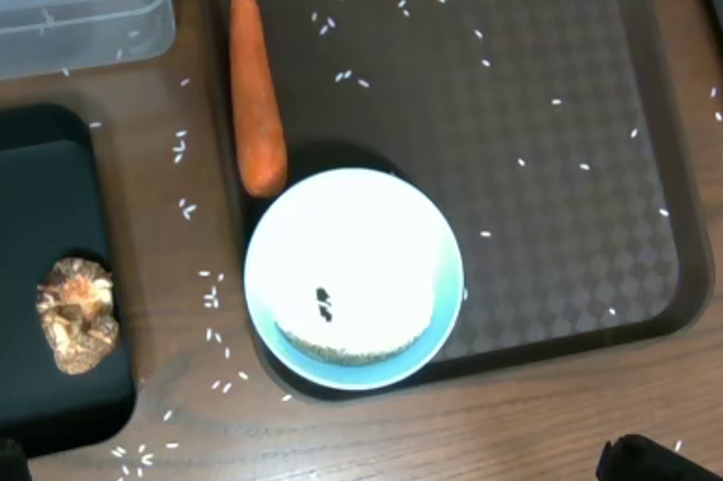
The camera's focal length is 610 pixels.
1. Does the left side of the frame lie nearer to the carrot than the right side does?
yes
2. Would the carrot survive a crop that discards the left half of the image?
no
